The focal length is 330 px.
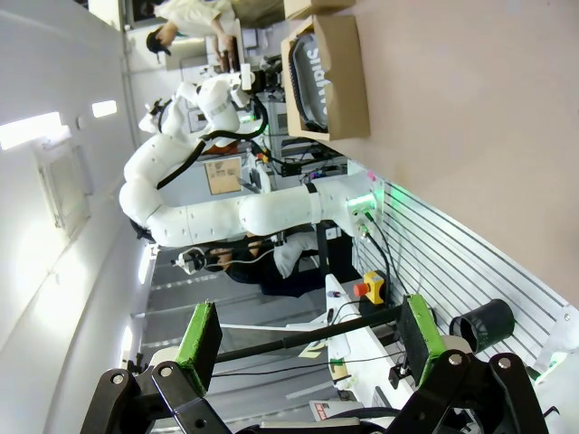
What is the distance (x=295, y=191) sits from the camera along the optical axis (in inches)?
36.09

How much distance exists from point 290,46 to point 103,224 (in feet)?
11.182

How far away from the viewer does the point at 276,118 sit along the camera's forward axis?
227.3 cm

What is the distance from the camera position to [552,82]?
216 mm

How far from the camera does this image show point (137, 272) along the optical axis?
4.350 meters

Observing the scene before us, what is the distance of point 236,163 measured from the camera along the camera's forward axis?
325.0cm

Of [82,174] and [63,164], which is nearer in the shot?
[63,164]

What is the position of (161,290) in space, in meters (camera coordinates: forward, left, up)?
(4.360, 1.807, -0.950)

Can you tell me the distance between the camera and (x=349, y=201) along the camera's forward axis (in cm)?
91.7

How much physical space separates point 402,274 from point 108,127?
4392 millimetres

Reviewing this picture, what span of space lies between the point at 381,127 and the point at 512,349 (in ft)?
1.567

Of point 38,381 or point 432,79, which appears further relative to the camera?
point 38,381

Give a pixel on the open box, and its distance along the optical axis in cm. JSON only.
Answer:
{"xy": [339, 77], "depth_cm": 55.7}

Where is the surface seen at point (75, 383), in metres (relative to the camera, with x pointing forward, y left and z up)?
(2.005, 1.694, -1.270)

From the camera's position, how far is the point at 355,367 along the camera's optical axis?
3.504ft

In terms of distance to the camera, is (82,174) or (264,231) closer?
(264,231)

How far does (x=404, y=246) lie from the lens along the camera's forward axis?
0.834 m

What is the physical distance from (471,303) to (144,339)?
152.31 inches
